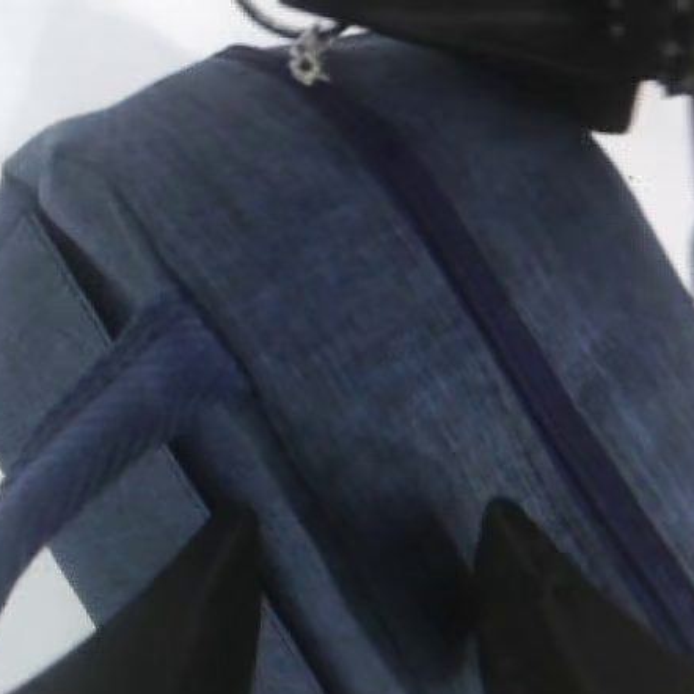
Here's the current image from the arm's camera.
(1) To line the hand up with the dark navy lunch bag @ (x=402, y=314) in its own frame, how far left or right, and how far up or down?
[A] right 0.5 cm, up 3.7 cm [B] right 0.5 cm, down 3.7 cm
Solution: [A]
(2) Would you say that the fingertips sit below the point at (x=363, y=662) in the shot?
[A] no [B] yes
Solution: [A]
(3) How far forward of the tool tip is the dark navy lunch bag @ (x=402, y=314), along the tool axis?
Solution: 1.8 cm
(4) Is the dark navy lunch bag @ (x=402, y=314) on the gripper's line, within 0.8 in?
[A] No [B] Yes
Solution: [A]
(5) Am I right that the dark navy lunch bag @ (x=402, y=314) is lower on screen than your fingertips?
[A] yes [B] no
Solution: [B]
